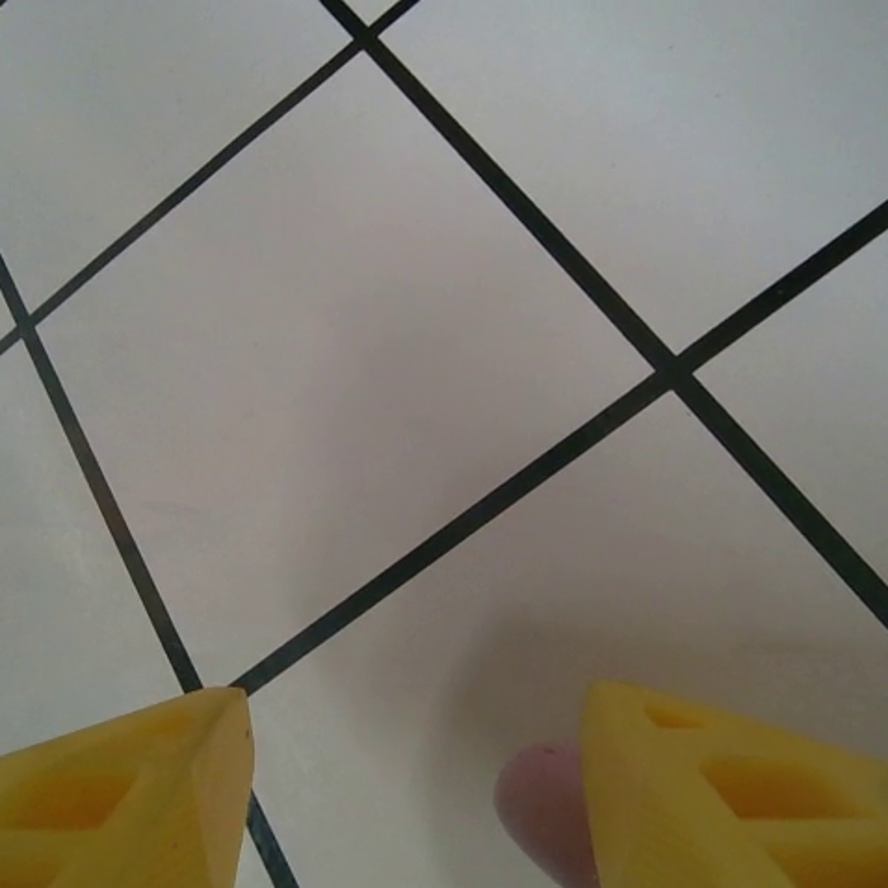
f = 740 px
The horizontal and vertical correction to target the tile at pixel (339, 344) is 0.014 metres left and 0.028 metres up.
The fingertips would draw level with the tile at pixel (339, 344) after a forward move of 0.067 metres.
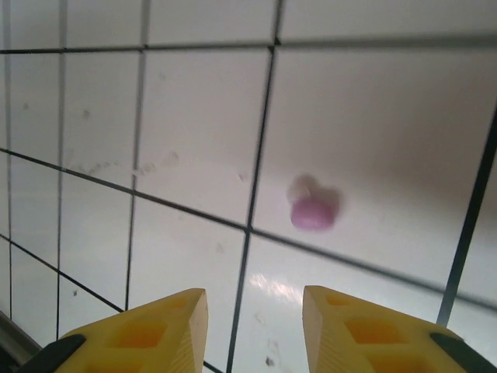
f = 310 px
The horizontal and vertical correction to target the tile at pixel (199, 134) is 0.033 metres left and 0.019 metres up.
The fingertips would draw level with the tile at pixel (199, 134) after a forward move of 0.116 metres.
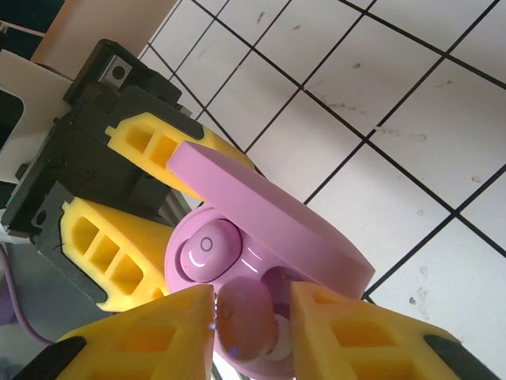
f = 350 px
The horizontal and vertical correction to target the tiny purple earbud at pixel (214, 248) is 0.012 metres left and 0.007 metres up.
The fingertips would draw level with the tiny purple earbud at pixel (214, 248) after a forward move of 0.014 metres.
